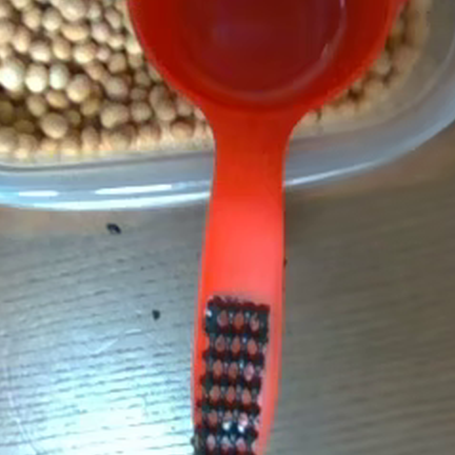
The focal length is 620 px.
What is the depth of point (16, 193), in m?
0.156
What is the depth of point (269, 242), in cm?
15.0
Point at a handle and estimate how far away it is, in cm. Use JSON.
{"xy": [242, 254], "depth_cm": 15.0}
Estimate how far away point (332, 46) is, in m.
0.156
